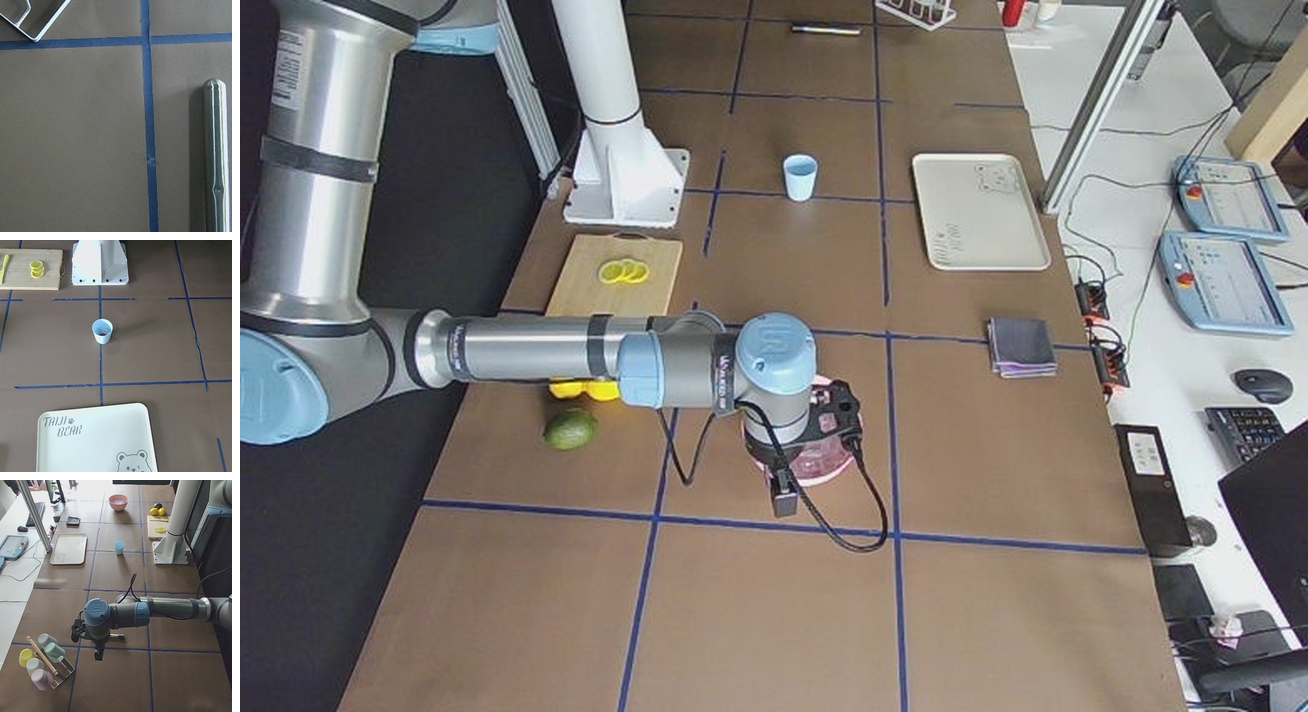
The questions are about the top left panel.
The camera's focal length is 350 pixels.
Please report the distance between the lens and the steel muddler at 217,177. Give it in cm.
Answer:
39.2 centimeters
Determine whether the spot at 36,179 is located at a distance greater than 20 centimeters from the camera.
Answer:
yep
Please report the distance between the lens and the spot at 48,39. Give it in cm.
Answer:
38.4 centimeters
